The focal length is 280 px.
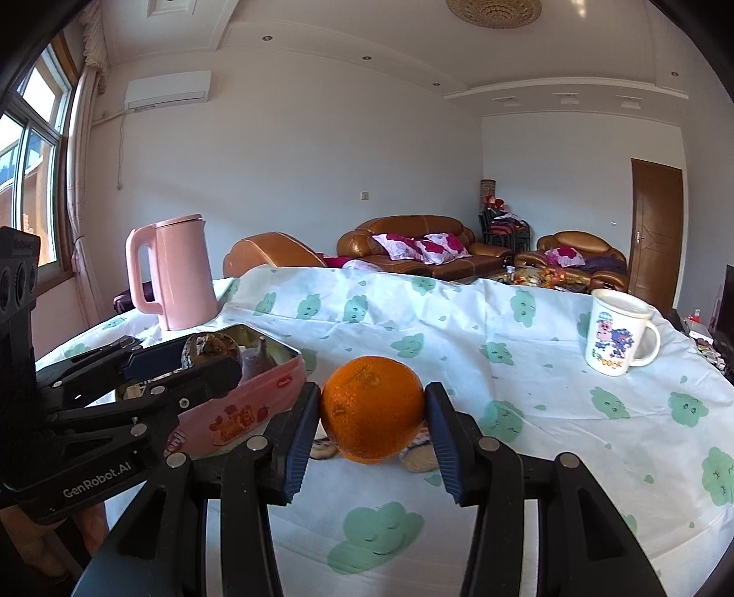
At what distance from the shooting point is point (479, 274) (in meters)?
2.920

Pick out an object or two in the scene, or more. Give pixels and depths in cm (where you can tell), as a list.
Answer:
- cloud-print tablecloth [528, 400]: 25.4 cm
- pink kettle [177, 276]: 43.9 cm
- orange [372, 408]: 10.2 cm
- cartoon mug [617, 333]

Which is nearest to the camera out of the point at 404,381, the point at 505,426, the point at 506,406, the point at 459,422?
the point at 459,422

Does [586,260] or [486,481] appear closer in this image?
[486,481]

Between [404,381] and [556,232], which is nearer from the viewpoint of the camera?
[404,381]

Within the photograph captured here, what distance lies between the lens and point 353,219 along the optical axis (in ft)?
9.728

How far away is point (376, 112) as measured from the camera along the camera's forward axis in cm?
273.1

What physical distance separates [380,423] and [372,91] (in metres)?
3.721

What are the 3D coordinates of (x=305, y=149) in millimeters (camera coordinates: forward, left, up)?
(2411, 653, 1663)

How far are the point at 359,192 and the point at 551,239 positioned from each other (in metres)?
2.707

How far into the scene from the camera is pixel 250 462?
6.7 centimetres

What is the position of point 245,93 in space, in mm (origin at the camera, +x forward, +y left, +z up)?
(1845, 1185, 2113)

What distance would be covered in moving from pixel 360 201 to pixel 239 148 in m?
1.449

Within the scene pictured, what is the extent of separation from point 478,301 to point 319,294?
28.8 cm

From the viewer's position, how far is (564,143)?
9.374 ft

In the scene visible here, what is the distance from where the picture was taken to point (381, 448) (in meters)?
0.103

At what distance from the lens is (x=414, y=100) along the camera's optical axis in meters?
2.965

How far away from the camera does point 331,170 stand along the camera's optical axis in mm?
2652
